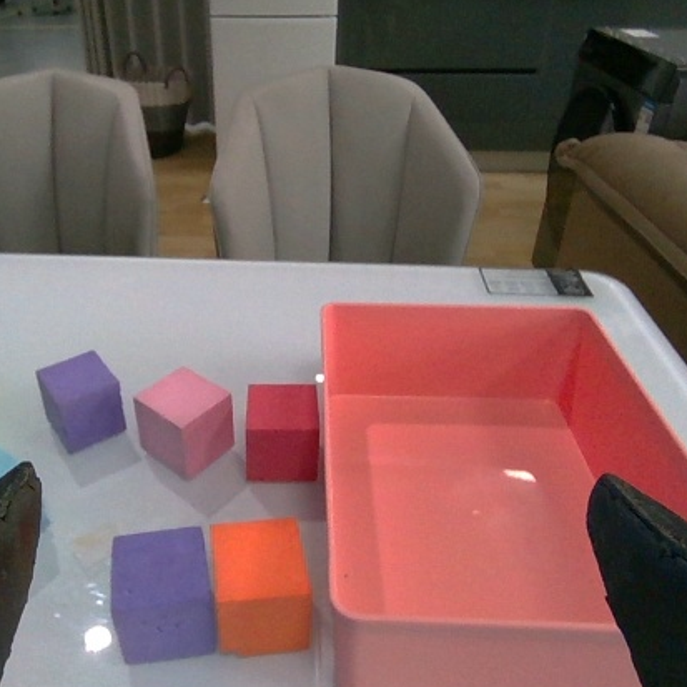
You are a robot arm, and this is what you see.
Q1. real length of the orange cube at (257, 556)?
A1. approx. 8.3 centimeters

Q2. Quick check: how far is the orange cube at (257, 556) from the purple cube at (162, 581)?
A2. approx. 6.1 centimeters

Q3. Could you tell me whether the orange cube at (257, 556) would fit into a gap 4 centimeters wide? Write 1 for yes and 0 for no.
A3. 0

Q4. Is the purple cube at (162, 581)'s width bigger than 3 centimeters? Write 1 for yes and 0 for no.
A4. 1

